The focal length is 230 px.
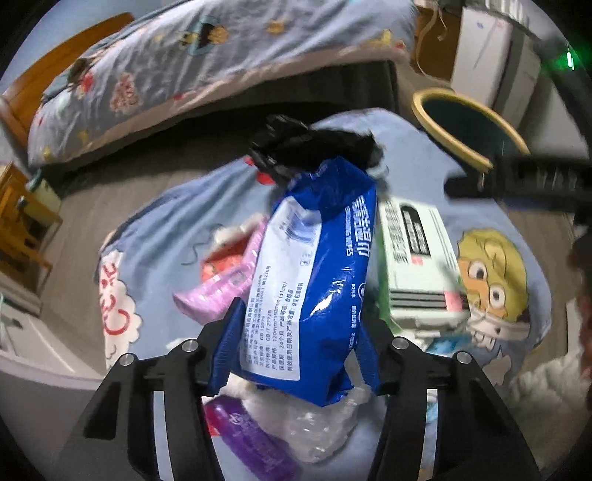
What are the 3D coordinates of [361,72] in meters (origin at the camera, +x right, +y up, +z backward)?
(0.150, 0.397, -0.400)

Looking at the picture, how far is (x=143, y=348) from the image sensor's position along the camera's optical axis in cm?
17.7

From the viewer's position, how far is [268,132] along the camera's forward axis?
19.1cm

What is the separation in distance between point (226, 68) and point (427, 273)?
57.6 centimetres

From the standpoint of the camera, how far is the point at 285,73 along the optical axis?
1.262ft

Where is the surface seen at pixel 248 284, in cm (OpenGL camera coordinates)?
(-3.6, -2.9, -16.4)

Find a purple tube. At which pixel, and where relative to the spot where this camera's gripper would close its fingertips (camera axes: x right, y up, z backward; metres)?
(252, 433), offset (-0.033, -0.106, 0.006)

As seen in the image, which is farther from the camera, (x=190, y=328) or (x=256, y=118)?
(x=256, y=118)

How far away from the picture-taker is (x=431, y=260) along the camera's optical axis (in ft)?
0.534

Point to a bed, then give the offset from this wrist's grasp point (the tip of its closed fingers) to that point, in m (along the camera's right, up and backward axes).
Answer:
[207, 67], offset (-0.222, 0.480, -0.280)

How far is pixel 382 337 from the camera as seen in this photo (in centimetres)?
8.1

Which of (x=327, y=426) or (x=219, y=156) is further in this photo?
(x=219, y=156)

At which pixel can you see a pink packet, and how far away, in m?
(222,289), 0.168 m

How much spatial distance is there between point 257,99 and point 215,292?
0.558m

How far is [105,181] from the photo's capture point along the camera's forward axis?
0.738 meters

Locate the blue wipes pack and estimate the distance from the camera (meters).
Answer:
(318, 266), 0.119 meters

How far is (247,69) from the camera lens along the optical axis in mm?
395

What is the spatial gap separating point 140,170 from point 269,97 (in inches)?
22.96

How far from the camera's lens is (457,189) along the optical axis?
112mm
